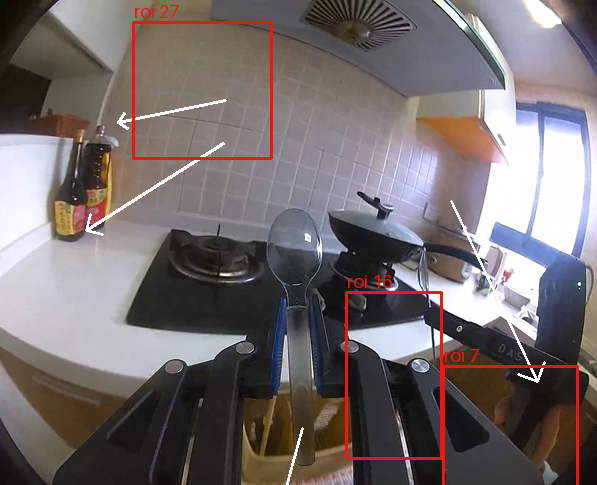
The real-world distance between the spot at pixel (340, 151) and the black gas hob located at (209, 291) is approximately 685 mm.
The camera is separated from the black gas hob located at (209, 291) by 380 mm.
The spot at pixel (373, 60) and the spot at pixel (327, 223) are 696 mm apart.
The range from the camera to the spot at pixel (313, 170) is 793 mm.
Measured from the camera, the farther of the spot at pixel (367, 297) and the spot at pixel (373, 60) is the spot at pixel (373, 60).
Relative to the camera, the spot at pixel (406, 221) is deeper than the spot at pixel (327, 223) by 154 mm.
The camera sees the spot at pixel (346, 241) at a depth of 594 mm.
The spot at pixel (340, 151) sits 801 mm from the camera.
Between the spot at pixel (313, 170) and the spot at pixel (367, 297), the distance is 493 mm.
